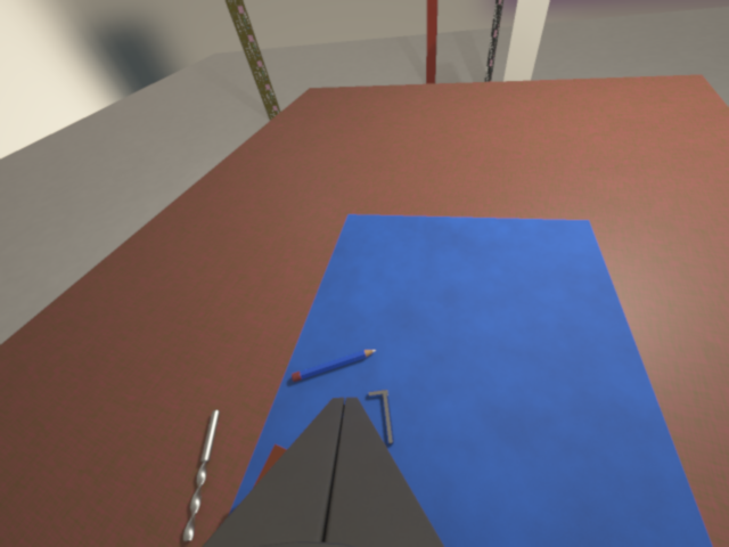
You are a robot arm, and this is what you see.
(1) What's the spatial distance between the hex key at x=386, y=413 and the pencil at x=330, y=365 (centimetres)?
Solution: 7 centimetres
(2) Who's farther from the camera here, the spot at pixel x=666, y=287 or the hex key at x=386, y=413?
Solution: the spot at pixel x=666, y=287
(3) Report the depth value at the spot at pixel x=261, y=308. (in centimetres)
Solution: 37 centimetres
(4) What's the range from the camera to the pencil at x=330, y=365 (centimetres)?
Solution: 30 centimetres
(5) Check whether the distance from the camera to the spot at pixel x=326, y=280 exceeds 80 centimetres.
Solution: no
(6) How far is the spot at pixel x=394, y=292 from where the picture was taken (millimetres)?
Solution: 353 millimetres
